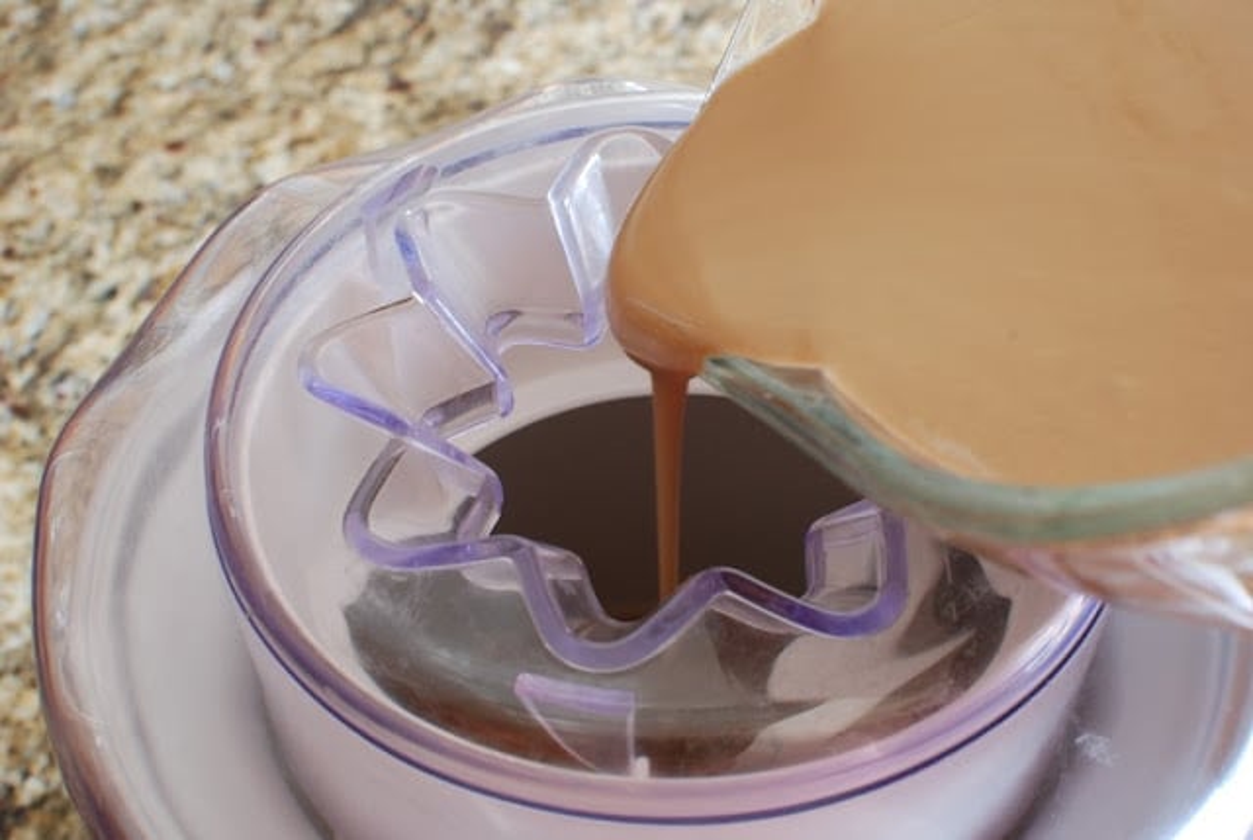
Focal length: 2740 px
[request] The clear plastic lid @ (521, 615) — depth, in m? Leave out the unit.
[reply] 0.502
